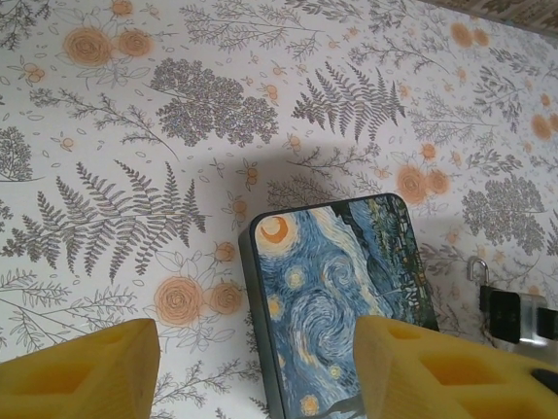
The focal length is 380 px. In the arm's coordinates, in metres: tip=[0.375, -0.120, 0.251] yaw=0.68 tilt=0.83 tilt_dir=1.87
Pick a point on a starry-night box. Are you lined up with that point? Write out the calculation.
Starry-night box: at (326, 264)
Where the gripper would land if it went straight down: (147, 319)
Offset right in the picture ~ 0.120 m
Offset up in the picture ~ 0.038 m
Picture right, in the arm's axes = (cos(yaw), sin(yaw)) = (cos(0.68), sin(0.68)) = (0.778, 0.629)
Picture up, in the arm's axes = (-sin(yaw), cos(yaw)) = (-0.629, 0.778)
Move = offset right * picture right + offset up * picture up = 0.120 * (0.778, 0.629) + 0.038 * (-0.629, 0.778) = (0.069, 0.105) m
New position = tip + move = (0.375, -0.120) + (0.069, 0.105) = (0.444, -0.015) m
Length of the move = sqrt(0.069**2 + 0.105**2) = 0.126 m
Lined up (within 0.02 m)? 0.126 >= 0.02, so no
